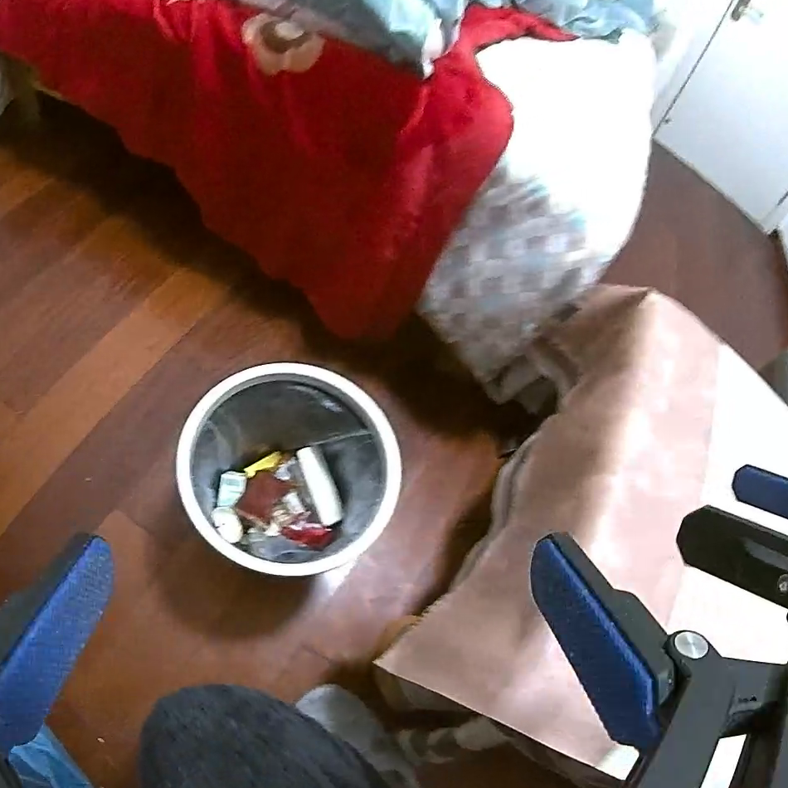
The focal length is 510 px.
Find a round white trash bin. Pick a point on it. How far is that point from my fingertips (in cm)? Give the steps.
Where the fingertips would meet: pixel (319, 520), depth ~ 13.1 cm
Round white trash bin: pixel (192, 481), depth ~ 53.1 cm
Ahead = object depth - fingertip depth = 53.1 - 13.1 = 40.0 cm
Right of the fingertips ~ -13.8 cm
Down from the fingertips ~ 6.6 cm
Straight-line distance = sqrt(ahead**2 + right**2 + down**2) = sqrt(40.0**2 + (-13.8)**2 + 6.6**2) = 42.8 cm
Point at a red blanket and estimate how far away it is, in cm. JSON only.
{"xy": [283, 141], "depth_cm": 70.4}
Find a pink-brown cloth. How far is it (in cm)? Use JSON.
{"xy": [631, 456], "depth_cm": 44.3}
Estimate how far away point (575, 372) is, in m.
0.740
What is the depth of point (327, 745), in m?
0.308
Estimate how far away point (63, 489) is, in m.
0.750
